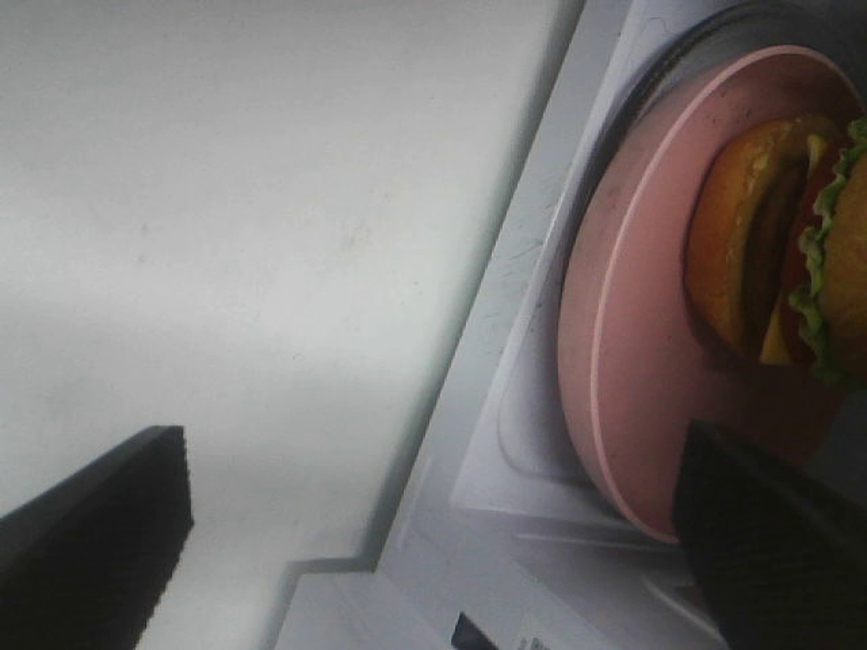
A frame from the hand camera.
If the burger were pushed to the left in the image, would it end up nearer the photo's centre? Yes
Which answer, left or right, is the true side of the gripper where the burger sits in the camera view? Right
